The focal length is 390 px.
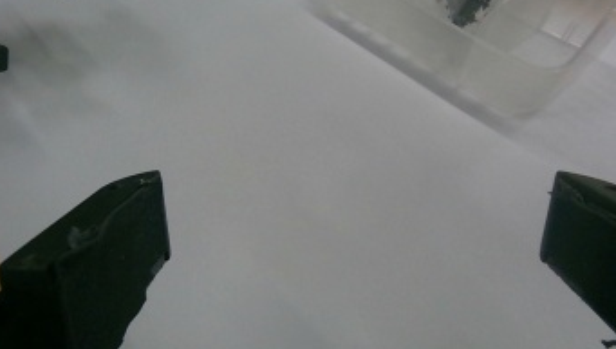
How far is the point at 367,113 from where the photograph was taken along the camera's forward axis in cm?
29.8

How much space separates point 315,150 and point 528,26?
231 millimetres

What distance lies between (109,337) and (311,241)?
0.558 ft

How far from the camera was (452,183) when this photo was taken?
25.7 cm

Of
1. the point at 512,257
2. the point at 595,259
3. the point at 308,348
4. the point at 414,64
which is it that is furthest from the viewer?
the point at 414,64

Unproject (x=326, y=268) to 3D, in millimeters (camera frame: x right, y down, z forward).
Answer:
(10, 53, 225)

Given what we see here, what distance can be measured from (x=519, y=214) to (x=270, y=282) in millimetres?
158

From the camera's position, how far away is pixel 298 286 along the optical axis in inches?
8.65

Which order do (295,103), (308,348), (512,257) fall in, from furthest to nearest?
(295,103), (512,257), (308,348)

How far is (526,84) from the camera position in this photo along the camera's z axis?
26.0 cm

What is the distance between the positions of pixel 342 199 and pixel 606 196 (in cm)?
18.2

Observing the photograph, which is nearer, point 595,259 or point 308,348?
point 595,259

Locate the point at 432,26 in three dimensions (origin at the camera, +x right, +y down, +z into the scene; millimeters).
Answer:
(94, -112, 291)

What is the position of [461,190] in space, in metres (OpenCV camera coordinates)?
(0.100, 0.011, 0.254)

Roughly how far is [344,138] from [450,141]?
0.076m

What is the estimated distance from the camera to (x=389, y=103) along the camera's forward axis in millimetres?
303

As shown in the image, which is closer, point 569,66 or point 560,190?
point 560,190

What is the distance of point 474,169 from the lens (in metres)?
0.263

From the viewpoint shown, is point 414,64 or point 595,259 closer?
point 595,259

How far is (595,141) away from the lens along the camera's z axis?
27.5 centimetres

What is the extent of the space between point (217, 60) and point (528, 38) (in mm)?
279

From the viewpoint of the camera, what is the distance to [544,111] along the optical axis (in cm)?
29.5

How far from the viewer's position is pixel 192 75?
32.9cm
